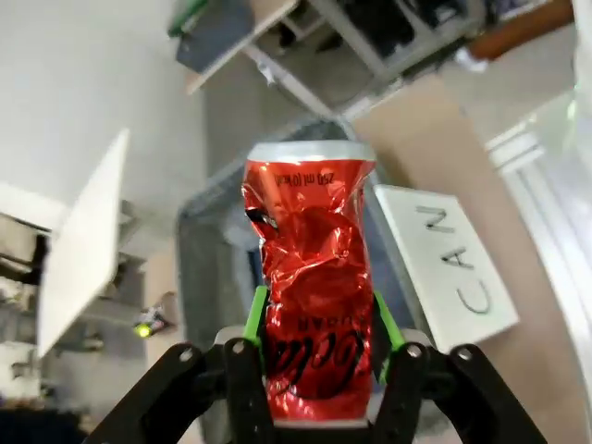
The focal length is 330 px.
I want to know how far the surface at <214, 385> is from the camera. I need it in cm. Answer: 9.9 cm.
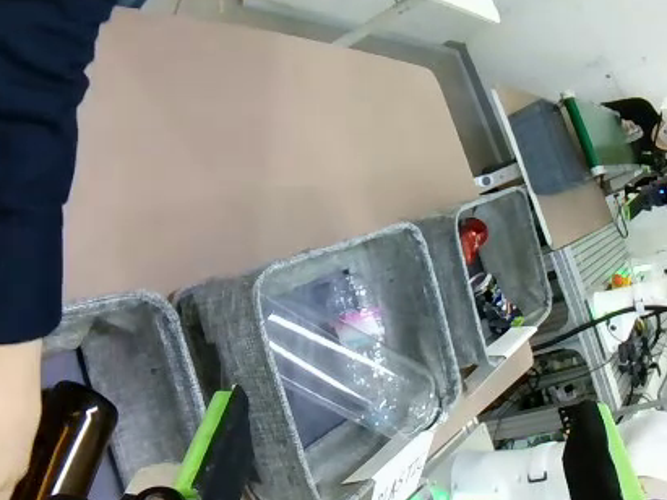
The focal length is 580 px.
I want to know how far the surface at <400, 163> is from the camera. I need it in cm. Answer: 98.4 cm.
